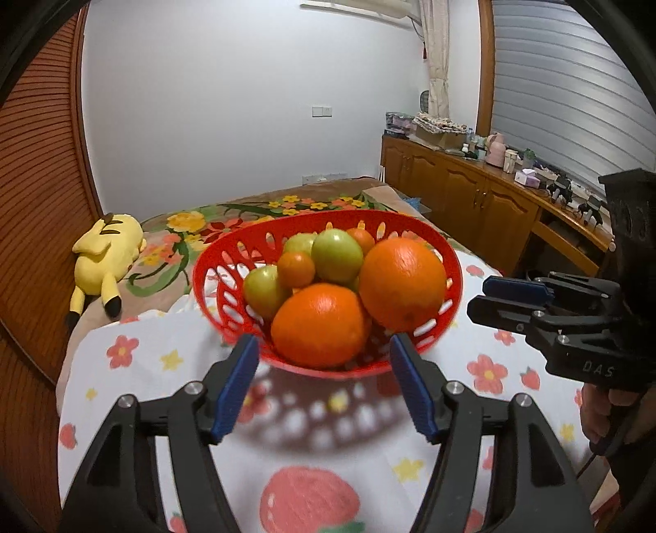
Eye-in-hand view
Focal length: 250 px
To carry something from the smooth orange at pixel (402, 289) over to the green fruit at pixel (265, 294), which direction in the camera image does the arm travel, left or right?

Left

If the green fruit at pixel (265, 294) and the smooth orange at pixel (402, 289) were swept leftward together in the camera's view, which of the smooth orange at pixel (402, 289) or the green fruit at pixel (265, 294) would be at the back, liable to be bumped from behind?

The smooth orange

